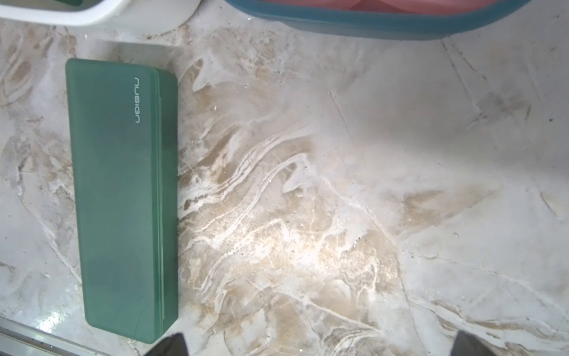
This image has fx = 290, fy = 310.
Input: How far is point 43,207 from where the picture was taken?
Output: 29.2 centimeters
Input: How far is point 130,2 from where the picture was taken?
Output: 15.5 centimeters
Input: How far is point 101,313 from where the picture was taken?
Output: 25.2 centimeters
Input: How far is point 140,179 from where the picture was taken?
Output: 21.7 centimeters
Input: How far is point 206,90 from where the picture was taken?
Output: 21.8 centimeters
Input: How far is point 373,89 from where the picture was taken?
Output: 18.0 centimeters
